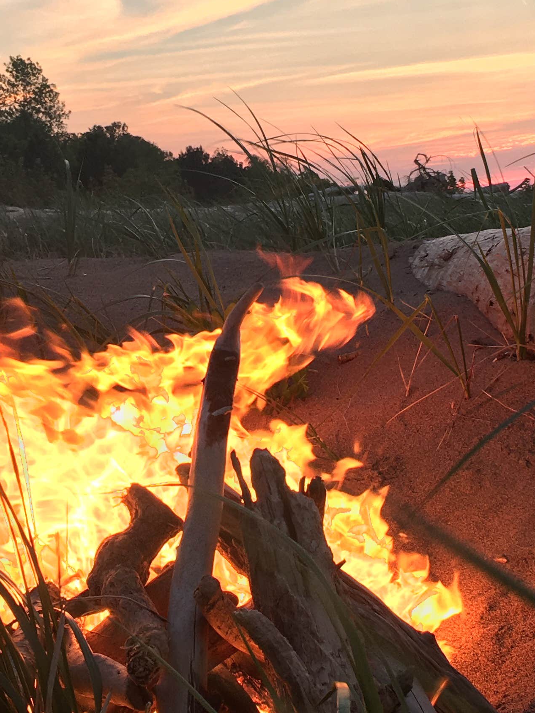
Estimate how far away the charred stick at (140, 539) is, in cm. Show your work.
Edges: (146, 487), (96, 595)
Actual size ≈ 30.5 cm
Apparent size = √((146 − 96)² + (595 − 487)²) = 119 px
Focal length ≈ 1140 px
Depth = focal length × actual size ÷ apparent size = 1140 × 30.5 ÷ 119 = 292.2 cm
